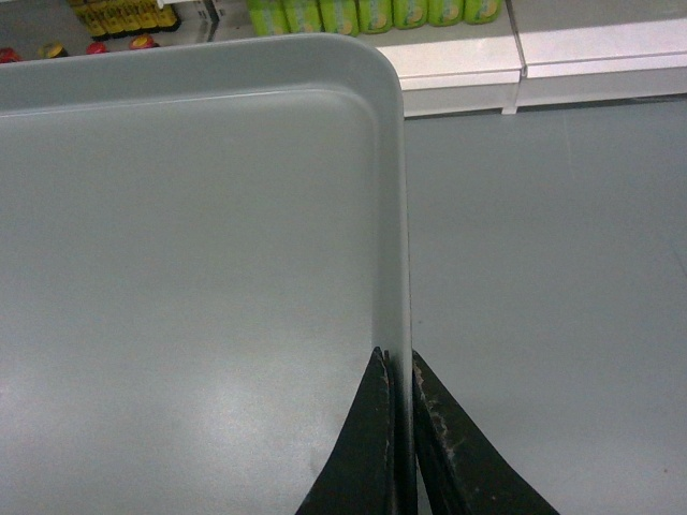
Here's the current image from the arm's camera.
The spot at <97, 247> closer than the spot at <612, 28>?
Yes

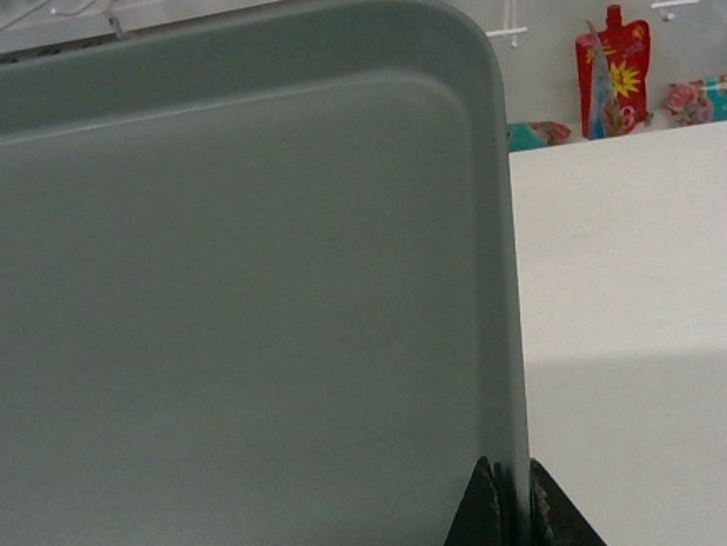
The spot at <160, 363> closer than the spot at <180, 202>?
Yes

